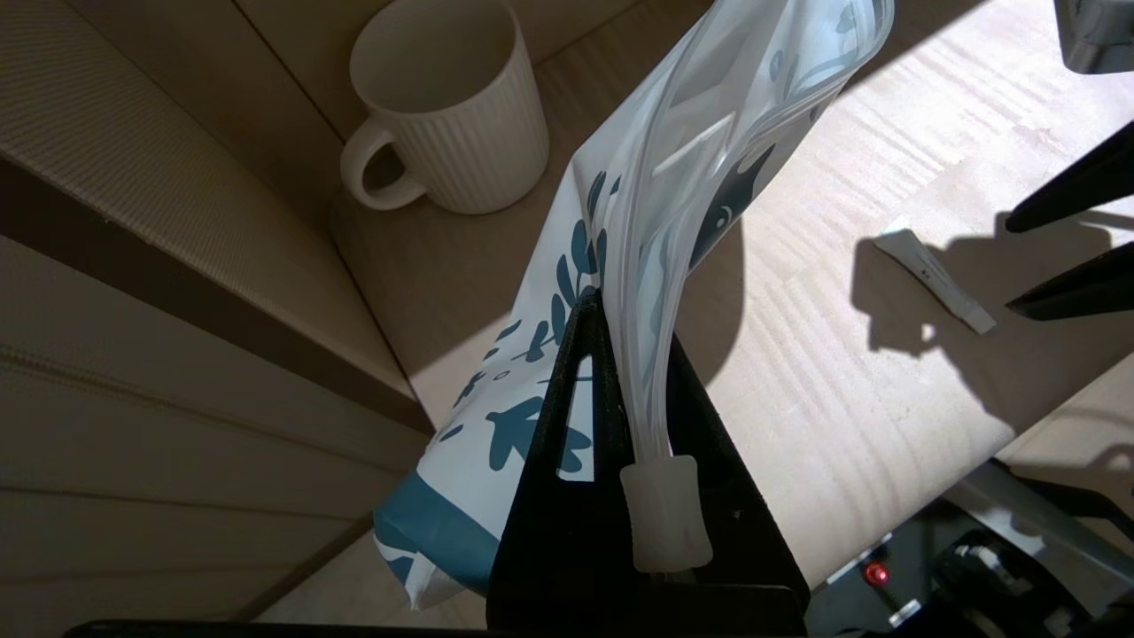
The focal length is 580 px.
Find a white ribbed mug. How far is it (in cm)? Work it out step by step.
Location: (443, 81)
Edges: (368, 107), (540, 107)
Span in the image = 540 - 368 = 172 px
Actual span: about 9.6 cm
Distance from the camera = focal length * actual span / span in the image = 580 * 9.6 / 172 = 32.4 cm
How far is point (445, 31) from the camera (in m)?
0.314
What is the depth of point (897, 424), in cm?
28.7
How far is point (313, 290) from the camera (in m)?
0.275
